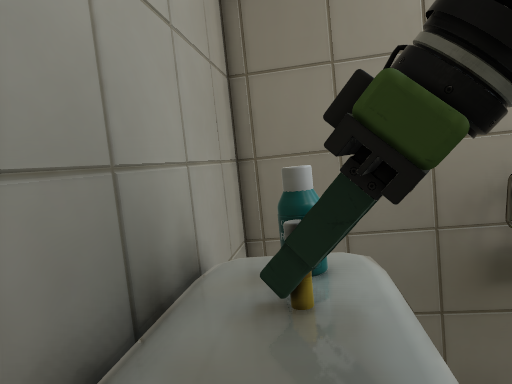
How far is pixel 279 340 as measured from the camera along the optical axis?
0.214 metres

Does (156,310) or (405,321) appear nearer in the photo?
(405,321)

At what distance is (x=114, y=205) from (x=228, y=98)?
43.2cm

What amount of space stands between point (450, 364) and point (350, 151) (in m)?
0.624

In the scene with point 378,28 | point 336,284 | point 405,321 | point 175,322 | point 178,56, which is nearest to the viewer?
point 405,321

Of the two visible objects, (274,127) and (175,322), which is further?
(274,127)

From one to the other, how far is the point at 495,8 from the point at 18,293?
9.85 inches

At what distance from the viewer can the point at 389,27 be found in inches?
23.43

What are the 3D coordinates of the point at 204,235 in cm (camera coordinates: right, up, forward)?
(-6.4, -5.4, 43.9)

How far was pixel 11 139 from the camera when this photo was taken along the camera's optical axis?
16.9cm

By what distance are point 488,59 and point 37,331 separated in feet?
0.822

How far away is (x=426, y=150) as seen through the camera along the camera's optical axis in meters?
0.157

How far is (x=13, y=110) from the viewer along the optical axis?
0.171 meters

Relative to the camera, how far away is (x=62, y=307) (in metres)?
0.192

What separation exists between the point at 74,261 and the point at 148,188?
4.24 inches

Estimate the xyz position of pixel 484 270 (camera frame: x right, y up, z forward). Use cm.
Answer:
(39.2, -13.5, 61.0)

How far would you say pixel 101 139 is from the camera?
24.1 centimetres

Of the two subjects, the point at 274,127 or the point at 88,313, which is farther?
the point at 274,127

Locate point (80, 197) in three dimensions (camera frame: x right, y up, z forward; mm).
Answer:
(-106, -3, 214)

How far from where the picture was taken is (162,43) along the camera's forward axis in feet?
1.183

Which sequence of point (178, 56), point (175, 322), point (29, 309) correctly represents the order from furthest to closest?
point (178, 56)
point (175, 322)
point (29, 309)

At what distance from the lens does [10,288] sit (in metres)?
0.161

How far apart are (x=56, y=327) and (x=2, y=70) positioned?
13.0 centimetres
